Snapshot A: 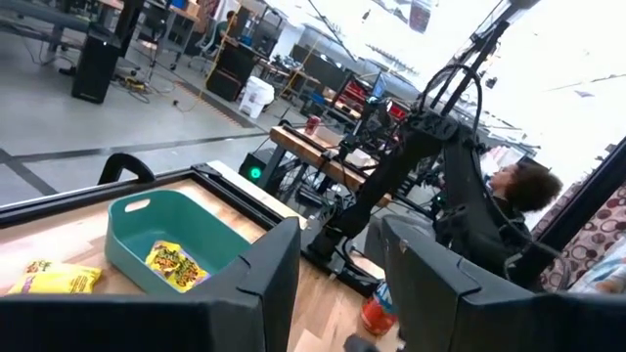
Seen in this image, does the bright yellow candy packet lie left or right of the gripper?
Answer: left
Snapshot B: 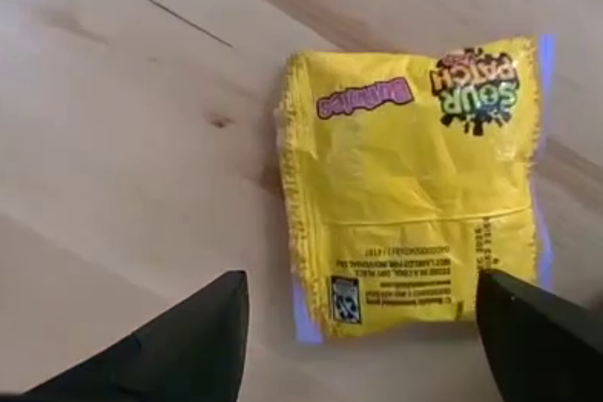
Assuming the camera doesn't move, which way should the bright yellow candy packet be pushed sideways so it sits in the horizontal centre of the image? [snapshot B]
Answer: left
